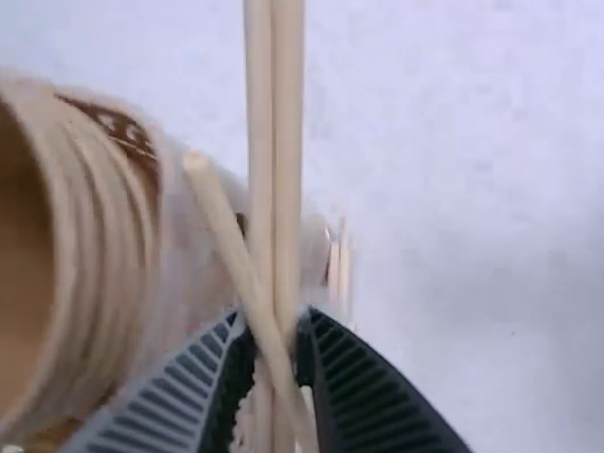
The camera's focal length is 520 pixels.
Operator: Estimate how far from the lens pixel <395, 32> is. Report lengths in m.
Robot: That's 0.266 m.
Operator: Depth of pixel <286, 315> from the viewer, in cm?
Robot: Depth: 12.7 cm.
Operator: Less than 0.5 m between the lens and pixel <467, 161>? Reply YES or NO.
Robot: YES.
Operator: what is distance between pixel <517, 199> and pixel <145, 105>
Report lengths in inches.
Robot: Around 8.2 in, point to point.
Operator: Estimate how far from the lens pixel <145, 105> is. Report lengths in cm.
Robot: The depth is 30.3 cm.
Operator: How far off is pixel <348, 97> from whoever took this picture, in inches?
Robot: Roughly 10.6 in.
